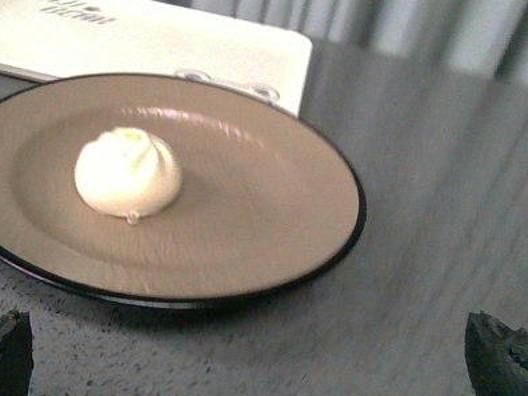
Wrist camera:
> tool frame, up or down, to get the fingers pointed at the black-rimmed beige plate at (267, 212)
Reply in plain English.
To aim directly at the black-rimmed beige plate at (267, 212), the end effector must shift, in its own frame, down.
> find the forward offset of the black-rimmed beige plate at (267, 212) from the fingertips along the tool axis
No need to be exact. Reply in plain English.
The remaining forward travel before the fingers are even with the black-rimmed beige plate at (267, 212) is 7 inches.
